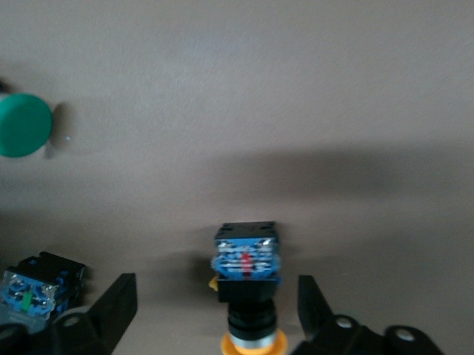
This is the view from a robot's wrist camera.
- the green cap at [25, 115] L/R: Left.
- the green cap at [25, 115] up/down offset (gripper frame): Up 10 cm.
